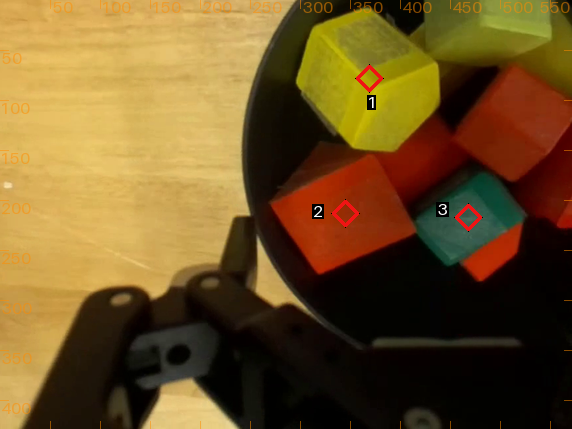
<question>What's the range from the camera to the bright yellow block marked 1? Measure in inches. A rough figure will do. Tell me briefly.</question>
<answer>It's 6 in away.</answer>
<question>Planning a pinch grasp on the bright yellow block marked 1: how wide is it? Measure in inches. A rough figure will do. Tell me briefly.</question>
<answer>Maybe 2 in.</answer>
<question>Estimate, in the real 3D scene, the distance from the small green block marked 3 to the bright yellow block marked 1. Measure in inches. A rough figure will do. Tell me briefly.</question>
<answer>Somewhere around 3 in.</answer>
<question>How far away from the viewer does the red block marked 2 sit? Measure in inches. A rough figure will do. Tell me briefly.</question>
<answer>The camera is 7 in from the red block marked 2.</answer>
